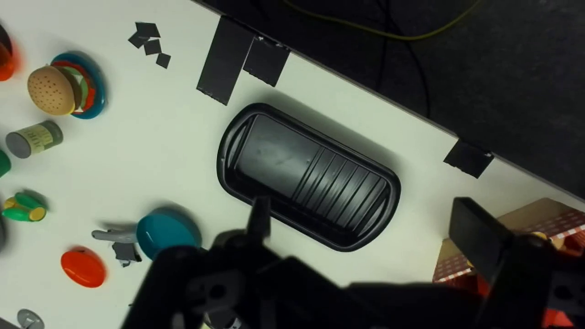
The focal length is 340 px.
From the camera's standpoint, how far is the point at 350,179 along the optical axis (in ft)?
1.558

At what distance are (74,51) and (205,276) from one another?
0.525m

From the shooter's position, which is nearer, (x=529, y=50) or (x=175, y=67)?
(x=175, y=67)

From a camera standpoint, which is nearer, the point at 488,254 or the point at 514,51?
the point at 488,254

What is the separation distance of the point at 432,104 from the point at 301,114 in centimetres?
85.7

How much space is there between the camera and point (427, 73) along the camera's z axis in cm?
112.5

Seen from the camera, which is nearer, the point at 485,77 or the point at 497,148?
the point at 485,77

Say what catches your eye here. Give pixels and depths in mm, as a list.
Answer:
- black grill pan [302,169]: 486 mm

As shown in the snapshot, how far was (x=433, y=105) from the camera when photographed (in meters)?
1.160

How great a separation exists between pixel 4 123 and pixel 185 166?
0.339 metres

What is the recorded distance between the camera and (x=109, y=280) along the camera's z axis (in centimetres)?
69.0

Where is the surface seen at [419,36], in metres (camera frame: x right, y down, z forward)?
(0.405, -0.419, 1.085)

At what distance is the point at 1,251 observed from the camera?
730mm

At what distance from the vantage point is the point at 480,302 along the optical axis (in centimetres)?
8.8

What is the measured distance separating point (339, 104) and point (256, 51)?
0.421 ft

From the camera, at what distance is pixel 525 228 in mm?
402

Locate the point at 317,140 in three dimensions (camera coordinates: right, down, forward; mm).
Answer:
(31, -33, 435)

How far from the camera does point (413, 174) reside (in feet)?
1.493
